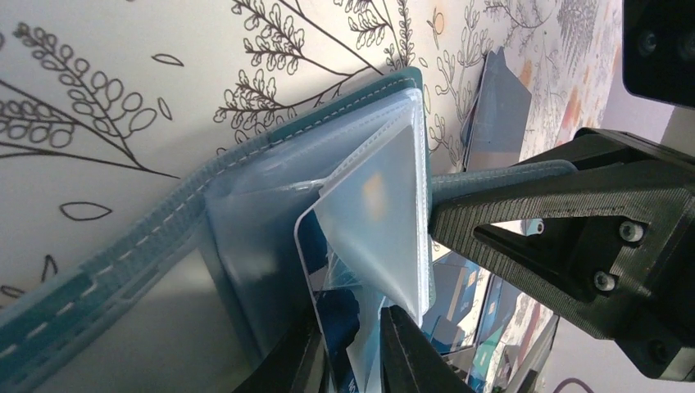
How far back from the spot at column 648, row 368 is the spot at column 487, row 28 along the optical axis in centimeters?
Roughly 3.2 cm
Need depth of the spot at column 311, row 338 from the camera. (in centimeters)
Roughly 7.6 cm
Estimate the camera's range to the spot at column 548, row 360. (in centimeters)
Roughly 70.8 cm
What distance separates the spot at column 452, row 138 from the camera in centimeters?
Roughly 15.0 cm
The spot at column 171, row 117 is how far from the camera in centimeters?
Roughly 6.1 cm
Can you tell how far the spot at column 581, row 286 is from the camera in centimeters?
Roughly 13.4 cm
